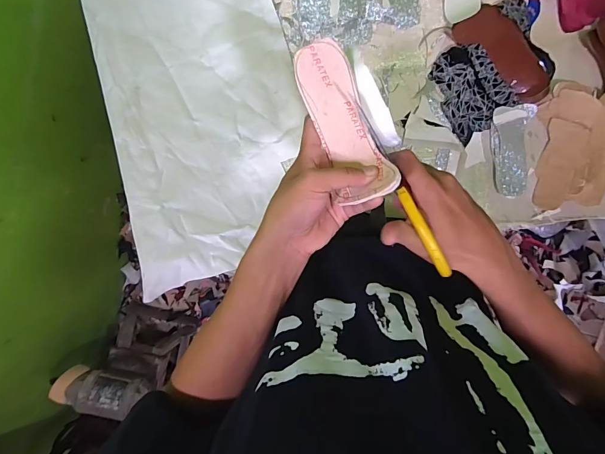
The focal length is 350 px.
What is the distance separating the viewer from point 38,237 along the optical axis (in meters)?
0.963

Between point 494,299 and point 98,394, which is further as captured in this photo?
point 98,394

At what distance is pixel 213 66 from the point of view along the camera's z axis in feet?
2.135

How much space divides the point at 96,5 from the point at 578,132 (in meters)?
0.904

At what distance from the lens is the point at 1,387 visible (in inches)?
38.02

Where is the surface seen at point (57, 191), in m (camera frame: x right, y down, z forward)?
(-0.682, -0.100, 0.988)

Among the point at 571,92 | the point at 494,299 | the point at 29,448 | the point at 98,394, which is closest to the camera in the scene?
the point at 494,299

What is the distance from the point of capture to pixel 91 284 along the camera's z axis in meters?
1.278

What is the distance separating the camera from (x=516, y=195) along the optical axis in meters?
0.658

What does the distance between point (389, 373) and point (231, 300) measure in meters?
0.162

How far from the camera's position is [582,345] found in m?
0.348

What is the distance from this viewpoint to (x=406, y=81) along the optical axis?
637 mm

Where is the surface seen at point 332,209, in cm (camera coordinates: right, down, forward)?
(2.9, -1.8, 34.0)

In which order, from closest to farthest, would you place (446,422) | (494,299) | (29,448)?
1. (446,422)
2. (494,299)
3. (29,448)

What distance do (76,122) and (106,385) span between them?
2.480 feet

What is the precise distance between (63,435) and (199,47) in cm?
140.7

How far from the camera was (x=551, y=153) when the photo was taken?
643 millimetres

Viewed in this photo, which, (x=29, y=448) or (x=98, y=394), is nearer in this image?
(x=98, y=394)

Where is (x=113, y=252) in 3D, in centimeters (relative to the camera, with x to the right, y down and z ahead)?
(-73.4, 9.7, 137.4)

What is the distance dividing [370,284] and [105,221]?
1.230m

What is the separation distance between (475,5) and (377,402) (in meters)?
0.653

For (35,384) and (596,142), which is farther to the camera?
(35,384)

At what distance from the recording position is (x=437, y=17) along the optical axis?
60.9cm
